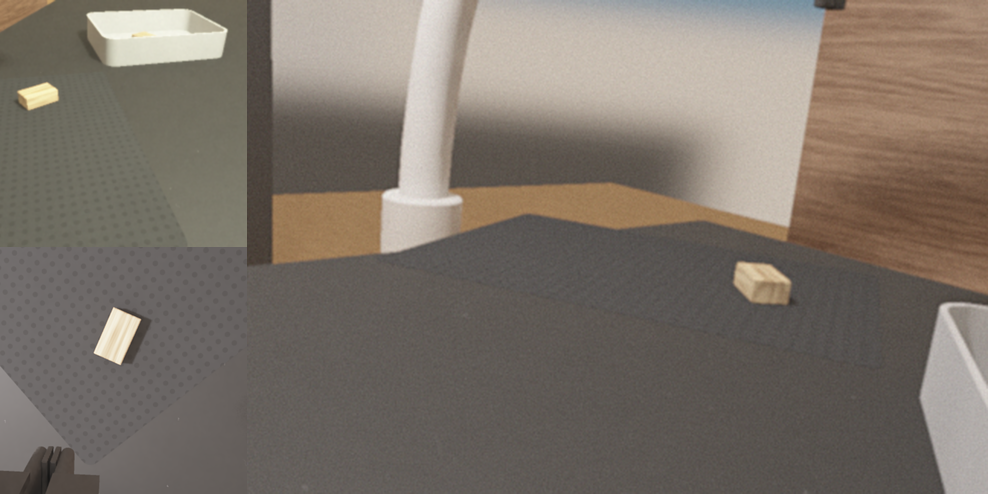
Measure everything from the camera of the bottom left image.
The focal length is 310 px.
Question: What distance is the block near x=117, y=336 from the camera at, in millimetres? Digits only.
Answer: 345

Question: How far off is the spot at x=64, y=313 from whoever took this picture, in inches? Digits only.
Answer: 14.3

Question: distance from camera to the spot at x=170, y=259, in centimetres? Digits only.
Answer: 35.6

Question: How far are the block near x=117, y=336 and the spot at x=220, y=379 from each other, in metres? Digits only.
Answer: 0.132

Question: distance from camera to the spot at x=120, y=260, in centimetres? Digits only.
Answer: 35.6

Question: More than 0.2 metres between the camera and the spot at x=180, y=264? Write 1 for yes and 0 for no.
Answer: 1

